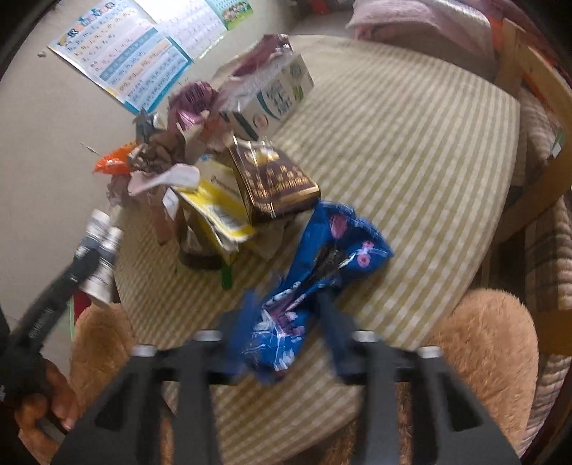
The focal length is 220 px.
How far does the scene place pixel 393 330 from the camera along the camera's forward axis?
0.12 metres

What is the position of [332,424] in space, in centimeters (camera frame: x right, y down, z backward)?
(3.2, 12.8, -11.1)

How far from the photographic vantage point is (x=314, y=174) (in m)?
0.18

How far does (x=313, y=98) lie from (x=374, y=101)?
0.07 meters

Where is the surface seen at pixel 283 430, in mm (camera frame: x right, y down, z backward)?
(-2, 143, -121)

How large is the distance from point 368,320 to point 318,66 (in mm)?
305

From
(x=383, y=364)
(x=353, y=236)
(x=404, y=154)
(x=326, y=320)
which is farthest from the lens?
(x=404, y=154)

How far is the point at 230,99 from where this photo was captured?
0.18 metres

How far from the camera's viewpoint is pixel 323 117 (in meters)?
0.19

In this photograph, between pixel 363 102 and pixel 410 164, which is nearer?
pixel 410 164

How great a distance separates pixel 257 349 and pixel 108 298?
0.15 m

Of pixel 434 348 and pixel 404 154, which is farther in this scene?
pixel 404 154

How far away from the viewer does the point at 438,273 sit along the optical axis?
0.12 m

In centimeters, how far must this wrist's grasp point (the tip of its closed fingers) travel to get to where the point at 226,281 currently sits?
7.2

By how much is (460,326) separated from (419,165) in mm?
122

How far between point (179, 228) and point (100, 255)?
8.8 centimetres

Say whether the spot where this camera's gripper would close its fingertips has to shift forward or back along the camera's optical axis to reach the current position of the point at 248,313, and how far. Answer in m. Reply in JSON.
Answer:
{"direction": "back", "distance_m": 0.031}

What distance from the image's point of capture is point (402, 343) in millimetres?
114

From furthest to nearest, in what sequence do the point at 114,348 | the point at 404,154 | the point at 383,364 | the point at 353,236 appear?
the point at 114,348
the point at 404,154
the point at 353,236
the point at 383,364

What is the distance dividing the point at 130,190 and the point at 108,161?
13.5 centimetres

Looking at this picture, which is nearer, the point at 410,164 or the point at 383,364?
the point at 383,364

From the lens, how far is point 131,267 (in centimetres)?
24.7

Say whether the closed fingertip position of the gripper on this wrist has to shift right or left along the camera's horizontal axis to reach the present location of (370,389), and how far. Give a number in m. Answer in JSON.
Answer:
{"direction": "right", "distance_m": 0.024}

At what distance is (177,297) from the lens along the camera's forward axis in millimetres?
197

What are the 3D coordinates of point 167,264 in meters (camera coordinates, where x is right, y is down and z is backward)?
(-0.131, 0.025, -0.216)

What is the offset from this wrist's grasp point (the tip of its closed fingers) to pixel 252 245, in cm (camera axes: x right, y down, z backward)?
(-2.8, -3.3, -4.1)

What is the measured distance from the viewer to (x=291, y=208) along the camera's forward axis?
0.14m
